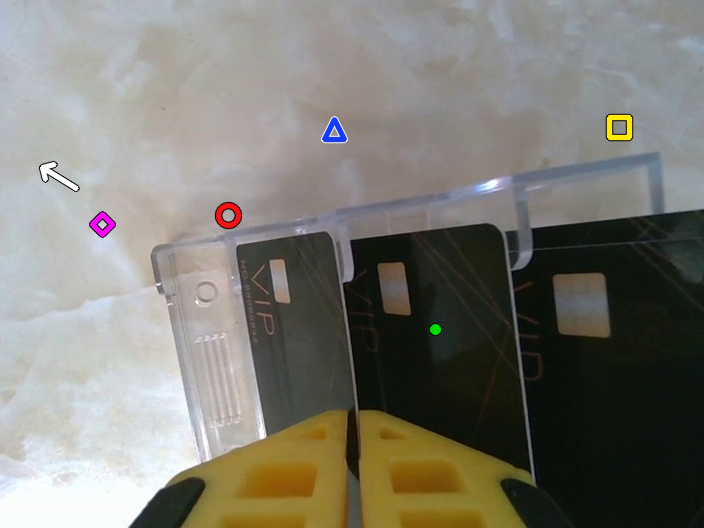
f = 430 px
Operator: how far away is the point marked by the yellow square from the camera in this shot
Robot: That's 16.8 centimetres.
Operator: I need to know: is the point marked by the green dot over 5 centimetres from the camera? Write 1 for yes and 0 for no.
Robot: 1
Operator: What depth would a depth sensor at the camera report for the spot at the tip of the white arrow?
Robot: It's about 14.3 centimetres away.
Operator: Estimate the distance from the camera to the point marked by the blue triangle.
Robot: Maybe 15.5 centimetres.
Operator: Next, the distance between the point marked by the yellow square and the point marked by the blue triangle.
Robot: 11.2 centimetres
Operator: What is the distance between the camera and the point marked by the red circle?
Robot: Its depth is about 15.2 centimetres.
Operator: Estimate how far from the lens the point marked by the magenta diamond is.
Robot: The point marked by the magenta diamond sits about 14.7 centimetres away.
